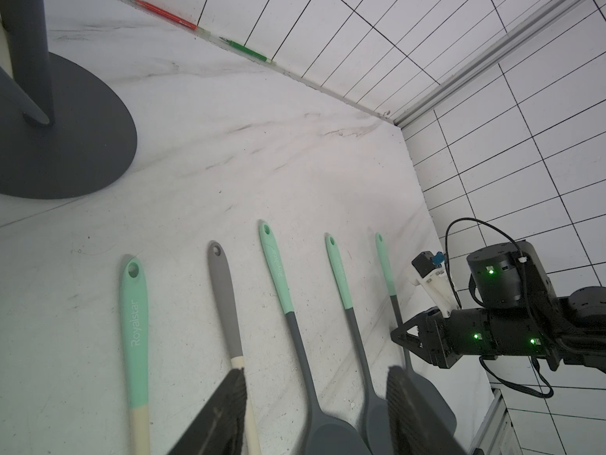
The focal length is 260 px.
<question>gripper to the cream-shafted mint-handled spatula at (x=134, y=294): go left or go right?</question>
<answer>left</answer>
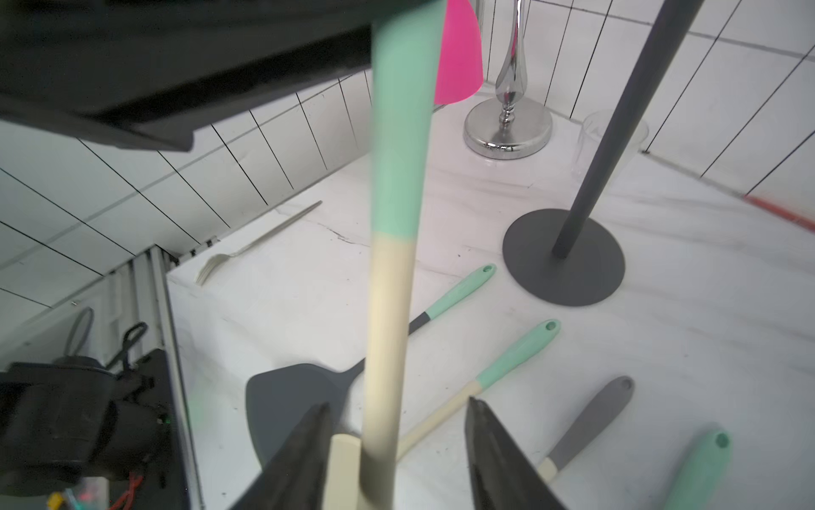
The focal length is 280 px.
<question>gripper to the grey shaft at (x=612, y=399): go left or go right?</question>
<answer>right</answer>
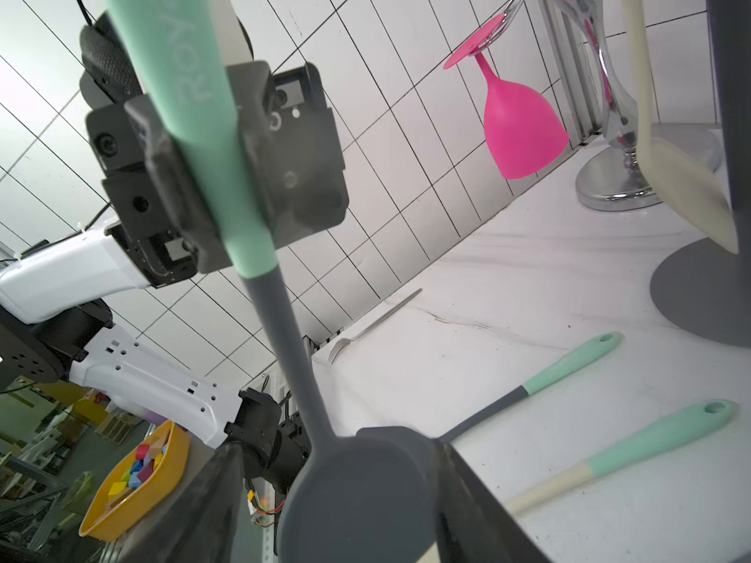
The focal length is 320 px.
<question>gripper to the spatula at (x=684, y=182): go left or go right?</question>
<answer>right</answer>
